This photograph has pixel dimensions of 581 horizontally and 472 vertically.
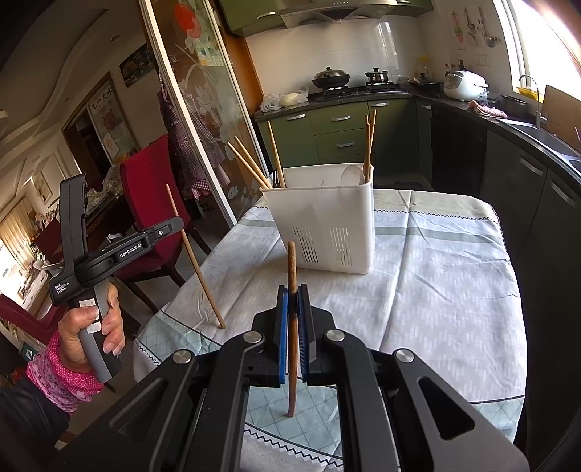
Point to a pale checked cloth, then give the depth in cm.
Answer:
(436, 289), 26.7 cm

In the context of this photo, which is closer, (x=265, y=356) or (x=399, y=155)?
(x=265, y=356)

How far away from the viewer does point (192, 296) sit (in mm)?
397

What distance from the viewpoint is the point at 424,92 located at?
1204 millimetres

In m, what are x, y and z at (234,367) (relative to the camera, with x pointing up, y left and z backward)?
(-0.043, 0.018, -0.065)

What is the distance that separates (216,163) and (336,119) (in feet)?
3.317

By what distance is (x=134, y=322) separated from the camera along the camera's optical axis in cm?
125.1

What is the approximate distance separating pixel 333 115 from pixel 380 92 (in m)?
0.440

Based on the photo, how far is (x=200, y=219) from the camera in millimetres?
2231

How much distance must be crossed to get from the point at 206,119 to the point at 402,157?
1534mm

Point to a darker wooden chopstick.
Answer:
[291,265]

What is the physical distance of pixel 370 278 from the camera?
32.1 centimetres

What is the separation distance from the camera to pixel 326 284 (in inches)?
13.37

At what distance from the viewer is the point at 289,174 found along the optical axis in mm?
317

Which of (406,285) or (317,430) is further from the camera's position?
(406,285)

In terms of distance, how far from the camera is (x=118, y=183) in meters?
1.373

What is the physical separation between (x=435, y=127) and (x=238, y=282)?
1506 millimetres

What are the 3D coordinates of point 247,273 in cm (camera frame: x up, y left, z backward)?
(-6.2, 7.6, -40.6)

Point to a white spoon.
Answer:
(352, 174)

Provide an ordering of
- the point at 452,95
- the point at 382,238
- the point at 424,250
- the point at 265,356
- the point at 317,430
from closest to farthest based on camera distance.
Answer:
the point at 265,356, the point at 317,430, the point at 424,250, the point at 382,238, the point at 452,95
